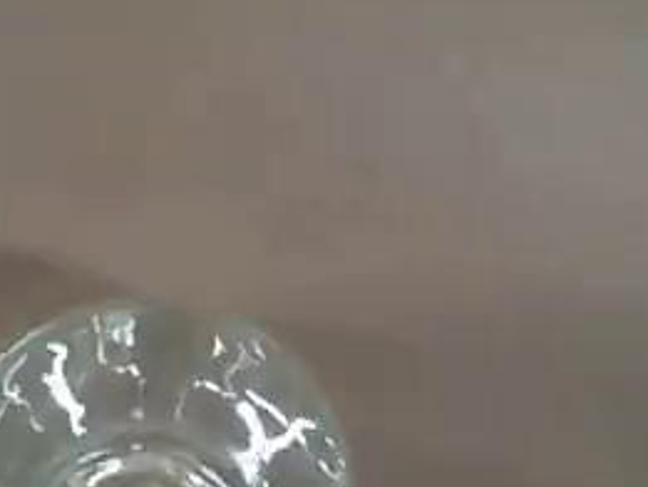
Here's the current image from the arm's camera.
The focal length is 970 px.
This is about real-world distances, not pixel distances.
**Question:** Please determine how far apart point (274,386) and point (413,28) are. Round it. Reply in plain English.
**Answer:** The actual distance between point (274,386) and point (413,28) is close to 0.12 m.

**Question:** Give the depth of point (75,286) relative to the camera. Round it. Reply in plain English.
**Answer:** From the viewpoint of this photo, point (75,286) is 0.27 m away.

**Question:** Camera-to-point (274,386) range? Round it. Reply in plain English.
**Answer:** The distance from the camera to point (274,386) is 0.20 m.

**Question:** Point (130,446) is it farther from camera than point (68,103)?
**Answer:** nope

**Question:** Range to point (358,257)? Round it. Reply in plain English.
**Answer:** From where the picture was taken, point (358,257) is about 0.28 m away.

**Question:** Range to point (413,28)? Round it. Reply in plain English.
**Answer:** The estimated depth of point (413,28) from the camera is 0.28 m.

